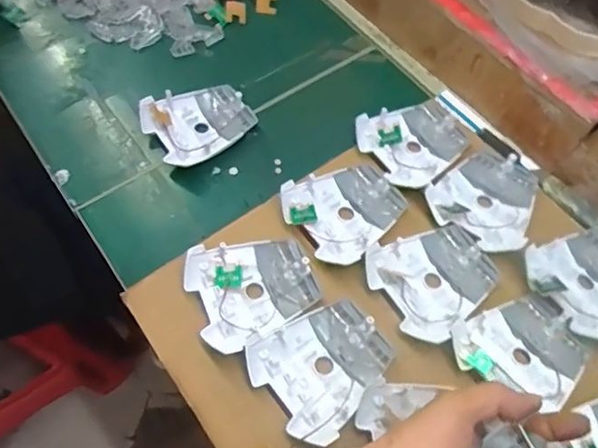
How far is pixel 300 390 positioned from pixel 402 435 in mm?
132

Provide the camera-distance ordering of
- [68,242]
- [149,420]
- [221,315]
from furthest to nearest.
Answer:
[149,420] → [68,242] → [221,315]

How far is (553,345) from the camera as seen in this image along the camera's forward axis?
1.583 ft

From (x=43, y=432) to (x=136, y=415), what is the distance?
0.171 meters

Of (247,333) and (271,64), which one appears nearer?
(247,333)

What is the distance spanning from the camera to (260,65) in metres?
0.652

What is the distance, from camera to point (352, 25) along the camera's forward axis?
68.1 cm

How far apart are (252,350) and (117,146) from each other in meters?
0.273

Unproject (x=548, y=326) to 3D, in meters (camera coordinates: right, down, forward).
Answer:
(0.218, 0.089, 0.489)

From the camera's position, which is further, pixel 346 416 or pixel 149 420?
pixel 149 420

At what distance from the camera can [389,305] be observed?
503 millimetres

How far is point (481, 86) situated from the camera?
0.606 m

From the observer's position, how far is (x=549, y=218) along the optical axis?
593 mm

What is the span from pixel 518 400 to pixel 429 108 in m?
0.346

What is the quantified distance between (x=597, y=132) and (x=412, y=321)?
26.8 cm

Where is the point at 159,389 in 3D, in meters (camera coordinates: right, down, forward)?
(-0.286, 0.338, 1.168)

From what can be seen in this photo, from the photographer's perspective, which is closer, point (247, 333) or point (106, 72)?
point (247, 333)

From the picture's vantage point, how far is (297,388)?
1.526 ft

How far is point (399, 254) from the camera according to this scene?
51.8cm

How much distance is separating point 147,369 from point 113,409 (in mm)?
97

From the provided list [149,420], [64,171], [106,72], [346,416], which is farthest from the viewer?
[149,420]

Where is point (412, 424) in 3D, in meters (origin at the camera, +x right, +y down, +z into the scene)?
(0.071, 0.124, 0.353)

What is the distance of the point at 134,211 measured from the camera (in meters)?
0.561
